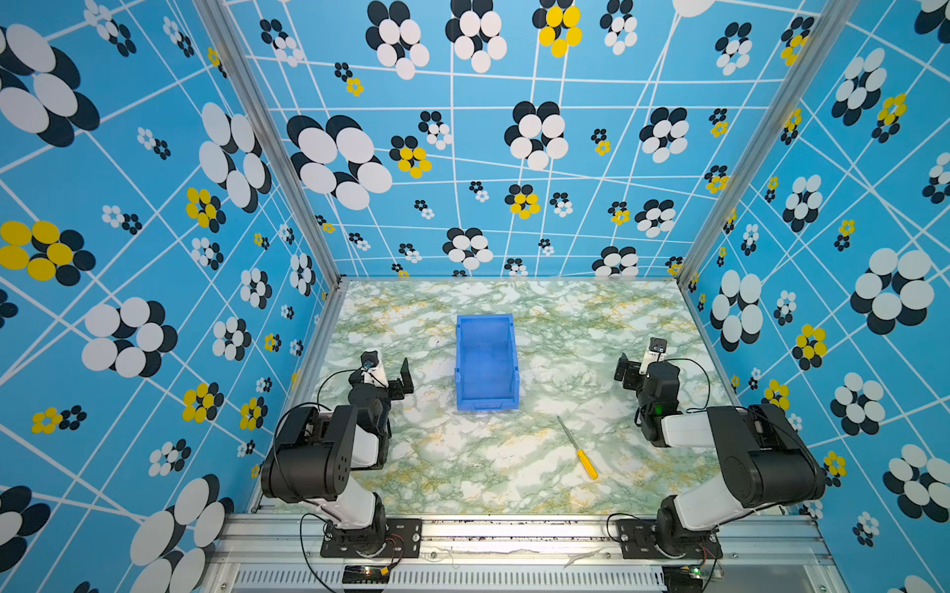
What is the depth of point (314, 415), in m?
0.549
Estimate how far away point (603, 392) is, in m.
0.965
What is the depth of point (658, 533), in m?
0.720
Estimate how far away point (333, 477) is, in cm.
45.7
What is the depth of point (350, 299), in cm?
118.0
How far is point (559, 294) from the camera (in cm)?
118.5
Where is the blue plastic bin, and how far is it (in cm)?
(486, 359), 102.7 cm
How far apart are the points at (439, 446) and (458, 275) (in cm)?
59.6
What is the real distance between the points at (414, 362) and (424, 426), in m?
0.190
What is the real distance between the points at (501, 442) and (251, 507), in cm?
59.7
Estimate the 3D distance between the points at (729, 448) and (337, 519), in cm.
58.5
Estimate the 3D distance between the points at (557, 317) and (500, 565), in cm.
66.1
